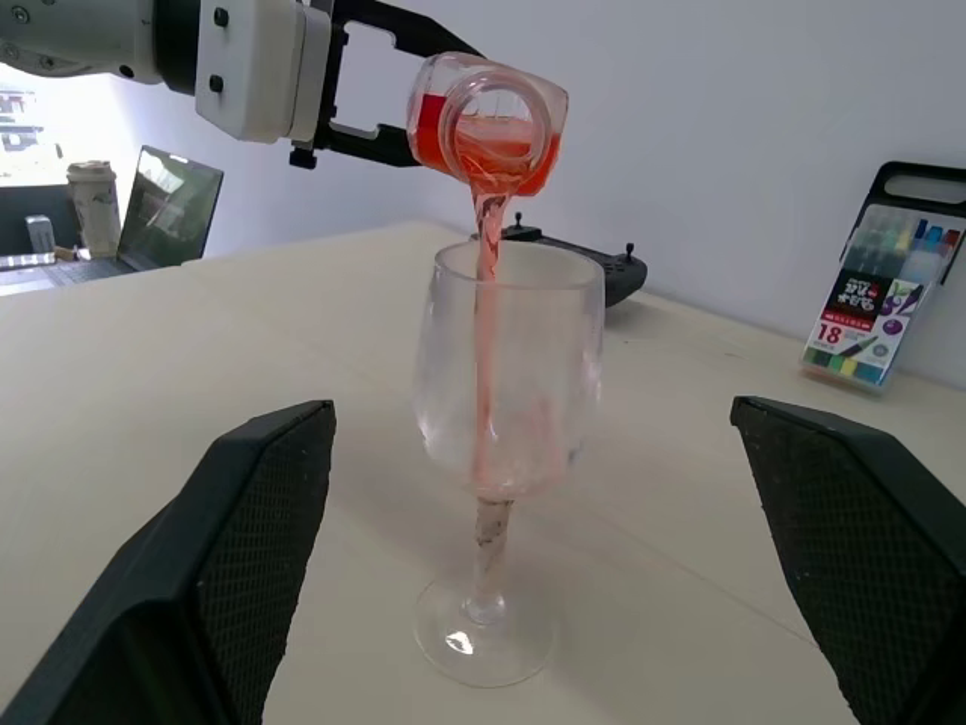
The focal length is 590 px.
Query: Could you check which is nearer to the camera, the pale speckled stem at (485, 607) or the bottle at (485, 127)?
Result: The bottle.
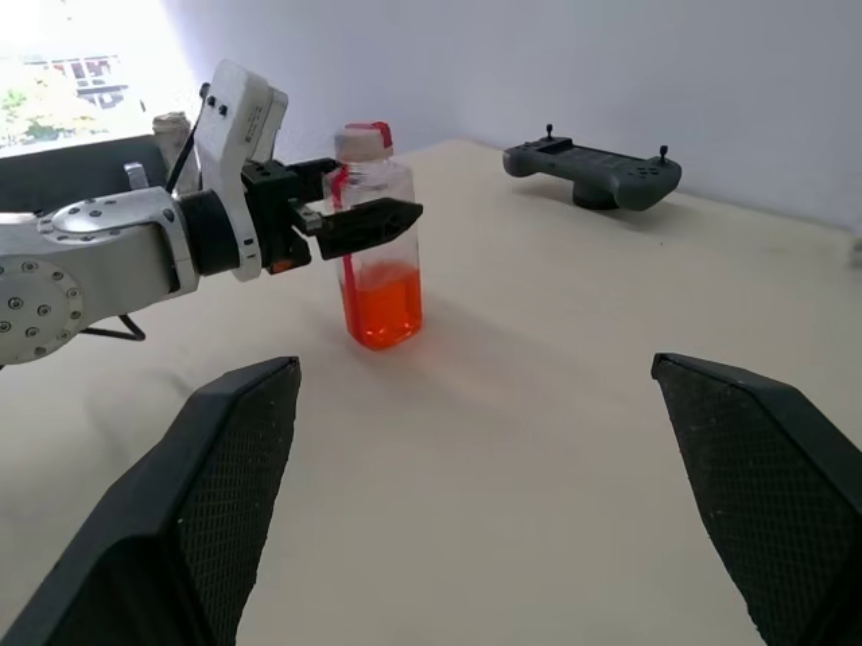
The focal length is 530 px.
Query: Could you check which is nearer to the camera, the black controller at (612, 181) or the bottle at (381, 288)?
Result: The bottle.
